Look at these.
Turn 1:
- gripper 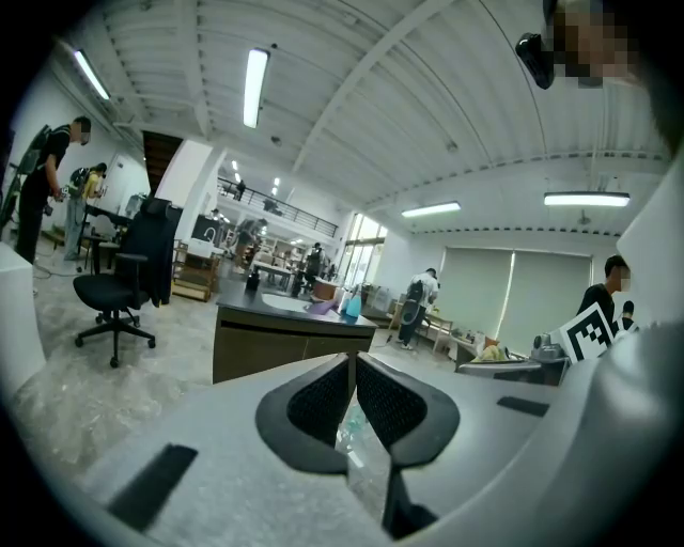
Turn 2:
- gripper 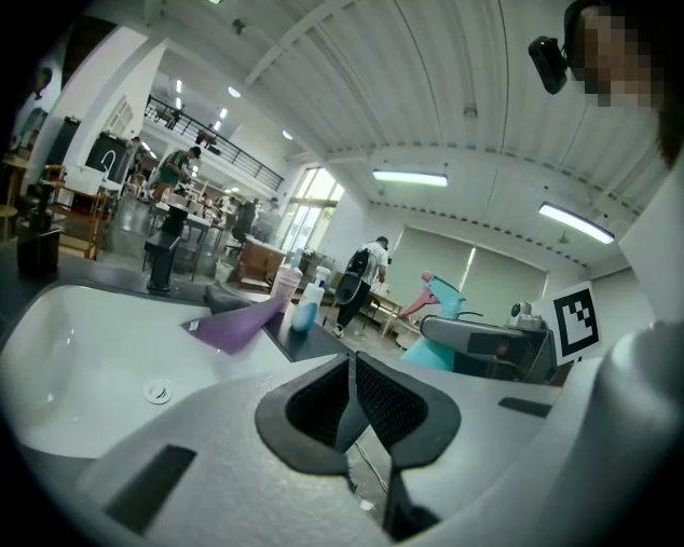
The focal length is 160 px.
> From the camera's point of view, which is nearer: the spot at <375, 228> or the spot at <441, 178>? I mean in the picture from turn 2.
the spot at <441, 178>
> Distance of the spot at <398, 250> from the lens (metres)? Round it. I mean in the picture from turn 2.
3.7 m
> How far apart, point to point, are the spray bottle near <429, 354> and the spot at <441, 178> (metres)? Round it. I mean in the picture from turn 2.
2.4 m
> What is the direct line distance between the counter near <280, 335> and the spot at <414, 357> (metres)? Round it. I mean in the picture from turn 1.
2.6 m
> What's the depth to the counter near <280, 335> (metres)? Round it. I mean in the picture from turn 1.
0.6 m
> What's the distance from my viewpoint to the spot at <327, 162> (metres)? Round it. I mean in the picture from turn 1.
2.6 m
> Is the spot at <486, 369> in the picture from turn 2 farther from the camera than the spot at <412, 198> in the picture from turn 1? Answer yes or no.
no
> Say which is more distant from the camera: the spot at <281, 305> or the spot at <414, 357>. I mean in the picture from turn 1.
the spot at <414, 357>
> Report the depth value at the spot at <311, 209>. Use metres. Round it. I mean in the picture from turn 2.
4.8 m
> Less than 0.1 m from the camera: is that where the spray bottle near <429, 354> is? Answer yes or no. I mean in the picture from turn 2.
no
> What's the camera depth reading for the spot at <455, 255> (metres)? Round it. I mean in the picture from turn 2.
3.1 m
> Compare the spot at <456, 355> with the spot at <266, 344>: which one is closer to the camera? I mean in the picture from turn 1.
the spot at <266, 344>
